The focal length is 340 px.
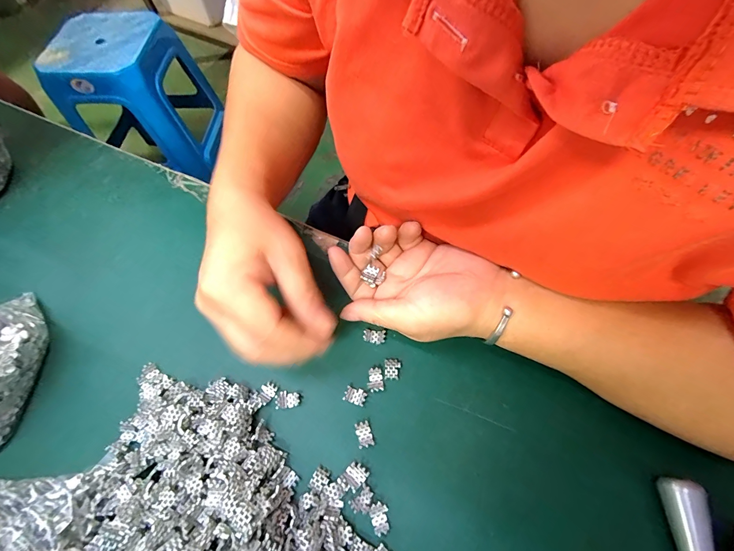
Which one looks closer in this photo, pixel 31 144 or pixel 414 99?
pixel 414 99

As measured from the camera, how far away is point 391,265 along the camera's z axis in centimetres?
27.3

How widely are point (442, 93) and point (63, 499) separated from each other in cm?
34.5

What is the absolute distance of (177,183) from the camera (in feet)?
1.168

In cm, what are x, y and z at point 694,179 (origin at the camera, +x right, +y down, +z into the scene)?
(12.5, -3.7, 12.9)

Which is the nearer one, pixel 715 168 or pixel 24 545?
pixel 715 168

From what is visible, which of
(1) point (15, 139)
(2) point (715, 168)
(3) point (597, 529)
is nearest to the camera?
(2) point (715, 168)

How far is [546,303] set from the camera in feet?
0.721

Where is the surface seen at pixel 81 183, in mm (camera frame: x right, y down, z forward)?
(-310, -100, 367)

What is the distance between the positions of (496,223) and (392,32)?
119mm

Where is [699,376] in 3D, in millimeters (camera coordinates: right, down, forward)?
(187, 57, 190)

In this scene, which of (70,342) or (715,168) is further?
(70,342)

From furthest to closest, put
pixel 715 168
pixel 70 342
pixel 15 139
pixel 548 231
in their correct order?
pixel 15 139, pixel 70 342, pixel 548 231, pixel 715 168

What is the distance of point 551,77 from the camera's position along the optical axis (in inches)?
5.48

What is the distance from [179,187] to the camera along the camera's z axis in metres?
0.355

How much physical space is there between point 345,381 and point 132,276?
0.230 meters

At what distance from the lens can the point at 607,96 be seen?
0.123m

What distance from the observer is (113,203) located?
0.358 metres

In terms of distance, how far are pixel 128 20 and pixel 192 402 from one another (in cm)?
114.1

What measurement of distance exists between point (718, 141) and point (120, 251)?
1.383 feet

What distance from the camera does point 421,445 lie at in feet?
0.784

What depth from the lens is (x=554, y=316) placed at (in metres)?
0.216

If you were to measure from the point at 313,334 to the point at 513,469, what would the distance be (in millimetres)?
166
